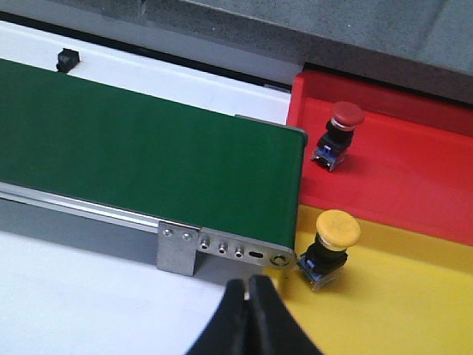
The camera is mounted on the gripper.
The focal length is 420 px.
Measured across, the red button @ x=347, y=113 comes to 3.5cm.
